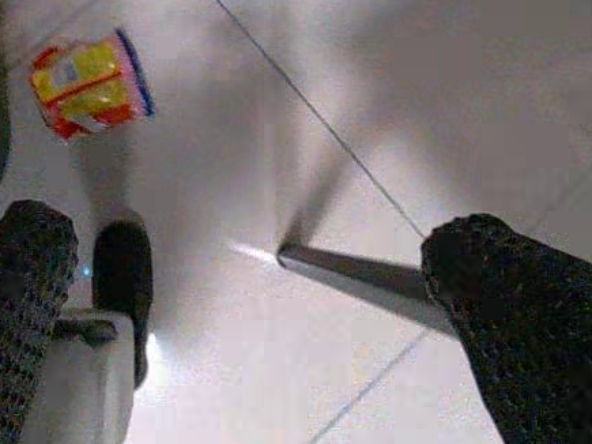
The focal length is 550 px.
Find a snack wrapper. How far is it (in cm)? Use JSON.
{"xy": [89, 83], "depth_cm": 59.5}
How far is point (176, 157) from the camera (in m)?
0.65
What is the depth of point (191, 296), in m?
0.64
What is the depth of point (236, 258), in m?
0.65
